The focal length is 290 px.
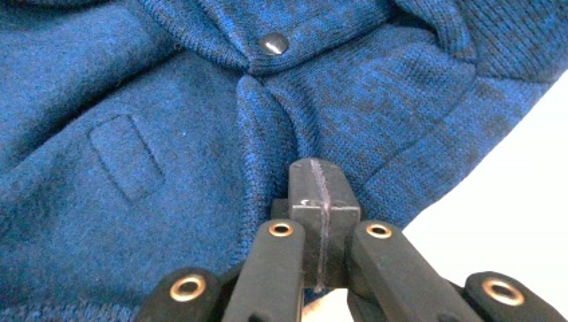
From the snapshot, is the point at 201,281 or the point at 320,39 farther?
the point at 320,39

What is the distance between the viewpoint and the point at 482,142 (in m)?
0.111

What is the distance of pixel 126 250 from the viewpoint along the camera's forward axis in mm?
105

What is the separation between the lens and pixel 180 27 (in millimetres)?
134

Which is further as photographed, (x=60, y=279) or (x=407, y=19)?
(x=407, y=19)

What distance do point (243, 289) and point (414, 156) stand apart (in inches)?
3.25

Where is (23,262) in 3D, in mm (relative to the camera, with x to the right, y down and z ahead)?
(-94, 37, 104)

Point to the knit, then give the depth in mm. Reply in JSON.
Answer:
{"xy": [134, 81], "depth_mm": 146}

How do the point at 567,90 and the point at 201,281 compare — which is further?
the point at 567,90

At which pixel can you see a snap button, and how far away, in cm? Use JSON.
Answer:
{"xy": [272, 43], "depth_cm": 12.6}

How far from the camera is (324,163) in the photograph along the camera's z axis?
0.325ft

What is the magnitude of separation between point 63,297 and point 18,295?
0.016 m

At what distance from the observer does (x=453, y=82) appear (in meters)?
0.122

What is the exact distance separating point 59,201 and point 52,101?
0.044 m

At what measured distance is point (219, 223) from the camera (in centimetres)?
10.9

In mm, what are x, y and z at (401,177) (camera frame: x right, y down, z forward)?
(43, 6, 105)

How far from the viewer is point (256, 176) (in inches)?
4.14

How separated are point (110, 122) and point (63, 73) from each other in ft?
0.102

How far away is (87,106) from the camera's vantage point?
0.137m
